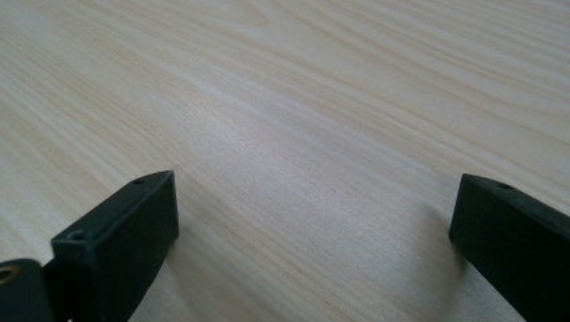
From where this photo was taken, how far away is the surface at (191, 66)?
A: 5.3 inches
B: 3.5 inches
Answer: A: 5.3 inches
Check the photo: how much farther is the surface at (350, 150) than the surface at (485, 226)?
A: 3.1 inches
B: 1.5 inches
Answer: B: 1.5 inches
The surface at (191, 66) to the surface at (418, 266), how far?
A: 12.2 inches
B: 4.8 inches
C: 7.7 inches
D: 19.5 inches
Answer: B: 4.8 inches
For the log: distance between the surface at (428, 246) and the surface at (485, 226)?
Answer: 1.0 inches
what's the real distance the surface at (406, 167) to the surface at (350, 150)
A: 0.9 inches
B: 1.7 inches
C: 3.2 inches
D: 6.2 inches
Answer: A: 0.9 inches
